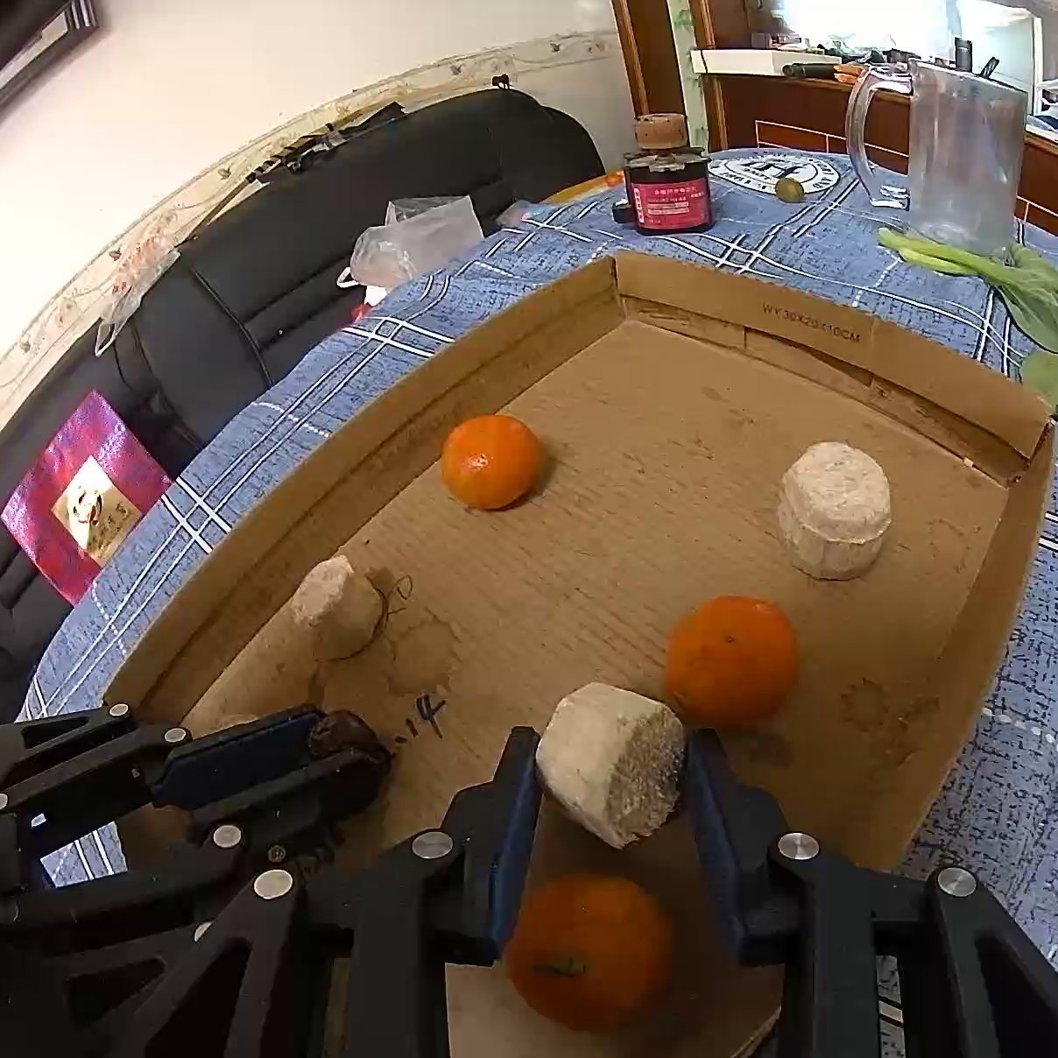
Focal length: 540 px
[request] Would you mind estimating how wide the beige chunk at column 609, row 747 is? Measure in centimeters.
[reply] Around 3.1 cm
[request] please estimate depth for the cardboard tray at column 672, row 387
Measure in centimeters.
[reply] Around 20.7 cm
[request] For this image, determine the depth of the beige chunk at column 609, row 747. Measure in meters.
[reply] Around 0.101 m
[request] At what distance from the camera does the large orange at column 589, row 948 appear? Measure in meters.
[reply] Around 0.086 m
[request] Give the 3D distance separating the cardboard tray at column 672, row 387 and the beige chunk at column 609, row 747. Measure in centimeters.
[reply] Around 15.9 cm
